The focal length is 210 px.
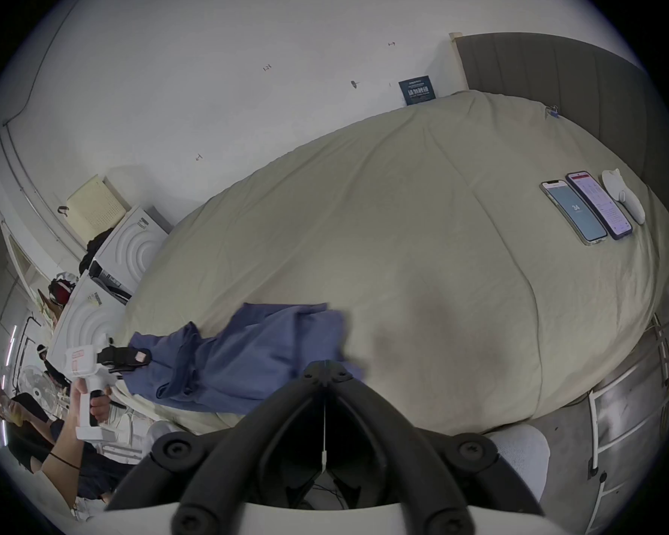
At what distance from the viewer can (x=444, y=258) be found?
0.258 metres

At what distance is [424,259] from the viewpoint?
272mm

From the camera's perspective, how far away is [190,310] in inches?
17.16

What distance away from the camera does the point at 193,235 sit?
80.3 centimetres

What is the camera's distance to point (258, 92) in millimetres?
806

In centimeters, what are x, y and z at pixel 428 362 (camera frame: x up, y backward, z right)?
(-9.8, -19.3, 9.8)

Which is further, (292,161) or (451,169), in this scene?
(292,161)

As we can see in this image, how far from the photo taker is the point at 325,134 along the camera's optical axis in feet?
3.315

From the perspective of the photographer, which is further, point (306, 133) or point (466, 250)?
point (306, 133)

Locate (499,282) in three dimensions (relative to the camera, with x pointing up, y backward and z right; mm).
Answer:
(-16, -205, 197)

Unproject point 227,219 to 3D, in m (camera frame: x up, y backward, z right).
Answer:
(0.174, -0.682, -0.379)

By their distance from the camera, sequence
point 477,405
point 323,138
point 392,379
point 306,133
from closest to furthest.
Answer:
point 477,405 → point 392,379 → point 323,138 → point 306,133

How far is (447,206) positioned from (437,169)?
123 millimetres

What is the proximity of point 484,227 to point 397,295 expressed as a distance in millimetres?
166

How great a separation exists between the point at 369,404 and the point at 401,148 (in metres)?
0.571

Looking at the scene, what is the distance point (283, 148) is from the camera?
1058 millimetres

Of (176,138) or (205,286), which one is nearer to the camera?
(205,286)

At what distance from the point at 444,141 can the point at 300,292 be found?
488mm

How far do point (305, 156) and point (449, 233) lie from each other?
0.664 m

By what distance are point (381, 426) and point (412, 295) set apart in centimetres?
20.9

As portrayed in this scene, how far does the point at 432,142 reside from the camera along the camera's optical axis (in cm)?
44.1

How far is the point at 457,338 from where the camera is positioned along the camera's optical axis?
0.194 m

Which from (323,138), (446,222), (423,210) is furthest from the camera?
(323,138)
